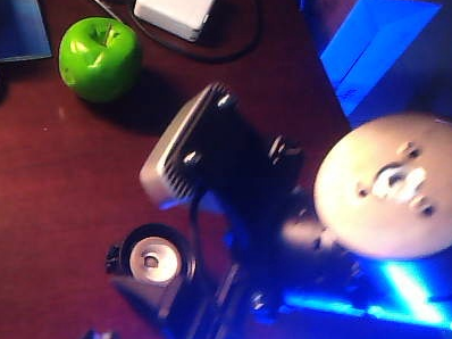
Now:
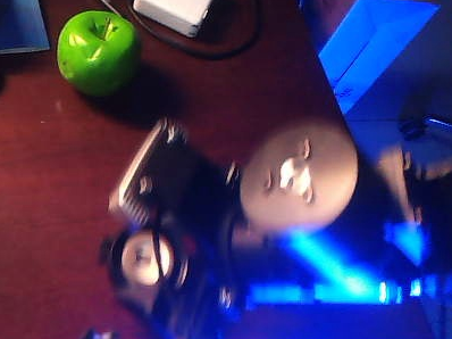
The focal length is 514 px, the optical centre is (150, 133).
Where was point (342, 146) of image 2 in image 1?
moved
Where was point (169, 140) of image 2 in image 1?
moved
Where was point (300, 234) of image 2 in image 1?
moved
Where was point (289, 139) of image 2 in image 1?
moved
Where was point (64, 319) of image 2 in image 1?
[69, 325]
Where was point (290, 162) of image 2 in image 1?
moved
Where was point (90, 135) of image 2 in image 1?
[93, 142]
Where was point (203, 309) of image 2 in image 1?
moved
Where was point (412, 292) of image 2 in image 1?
moved
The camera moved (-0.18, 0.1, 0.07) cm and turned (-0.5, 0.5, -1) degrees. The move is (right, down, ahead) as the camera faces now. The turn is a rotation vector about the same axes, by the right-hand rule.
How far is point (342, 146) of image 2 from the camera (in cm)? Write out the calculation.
Match in image 1: it moved, so can't triangulate
Depth by eye ~ 23.8 cm
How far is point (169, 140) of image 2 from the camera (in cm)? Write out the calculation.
Match in image 1: it moved, so can't triangulate
Depth by eye ~ 32.4 cm
